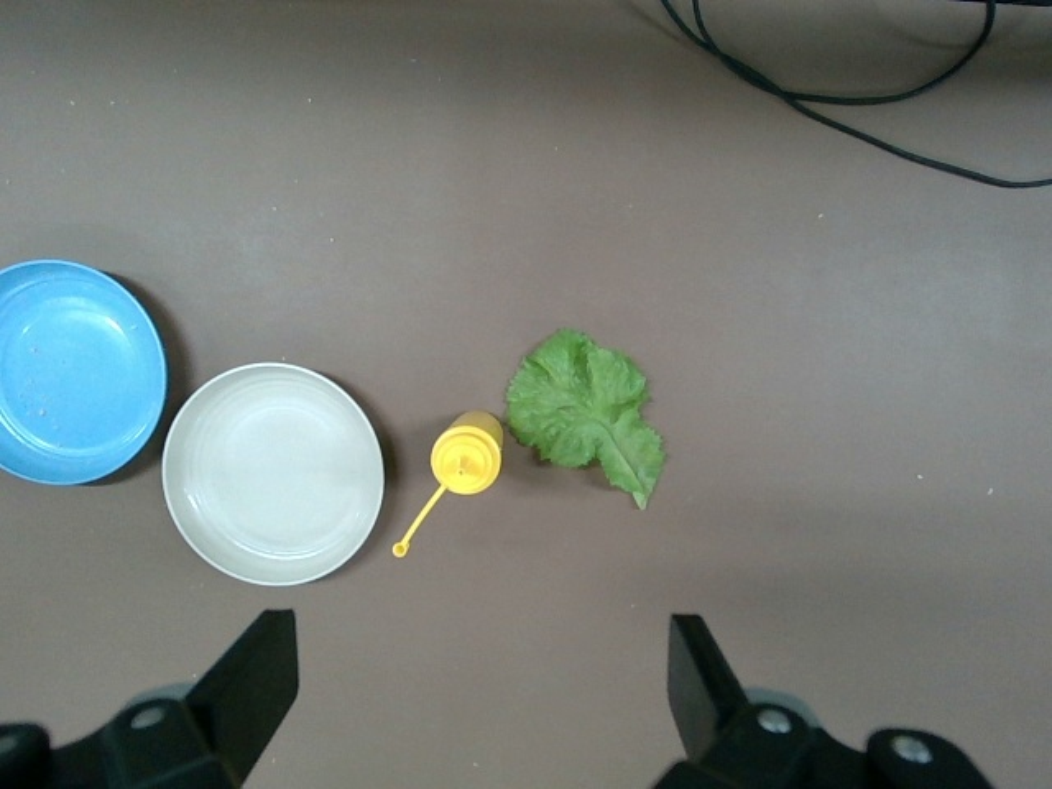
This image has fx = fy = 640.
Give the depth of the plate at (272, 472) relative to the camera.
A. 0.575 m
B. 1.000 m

A

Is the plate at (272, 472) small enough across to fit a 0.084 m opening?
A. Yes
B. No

B

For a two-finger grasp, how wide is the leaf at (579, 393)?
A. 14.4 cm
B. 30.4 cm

A

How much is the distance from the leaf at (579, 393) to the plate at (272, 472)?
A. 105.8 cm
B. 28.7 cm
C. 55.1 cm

B

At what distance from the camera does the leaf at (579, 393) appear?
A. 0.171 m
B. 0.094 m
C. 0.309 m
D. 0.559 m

D

